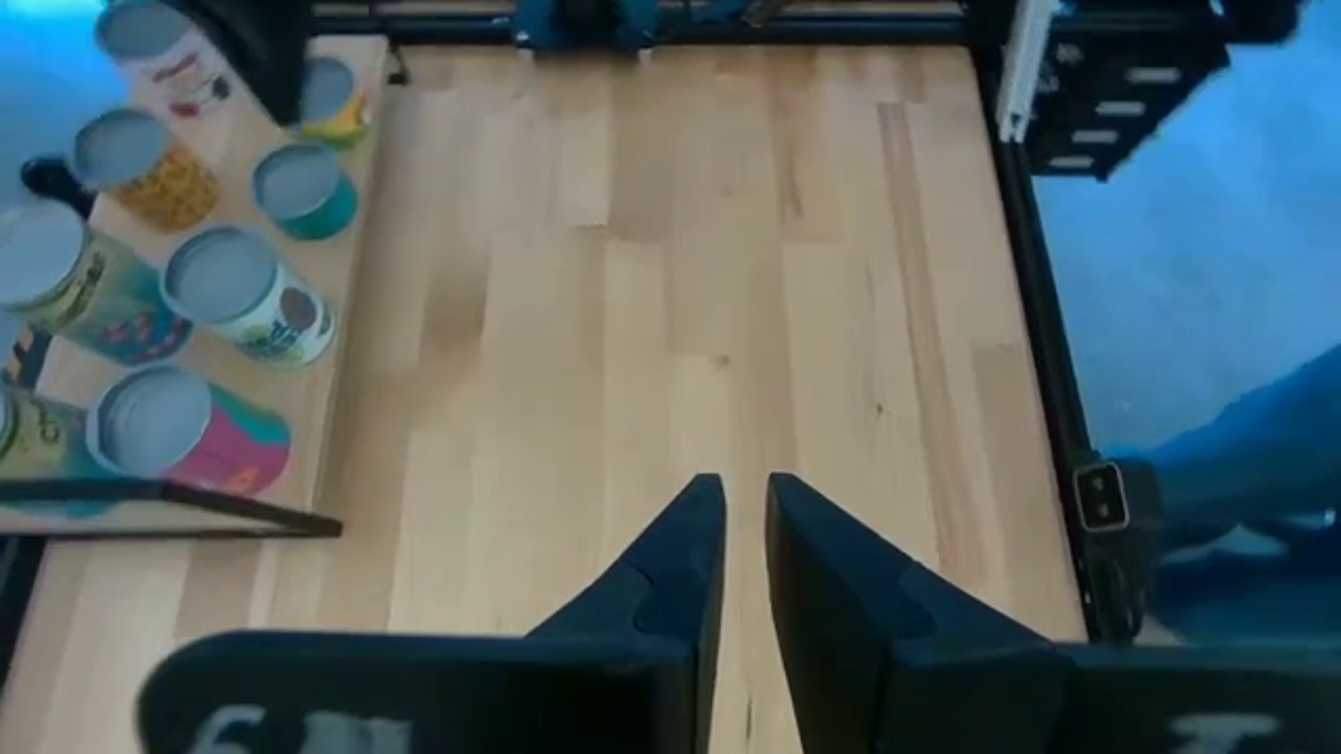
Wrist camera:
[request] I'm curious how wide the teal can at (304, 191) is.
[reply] 5.9 centimetres
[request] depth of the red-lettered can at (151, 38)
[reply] 47.8 centimetres
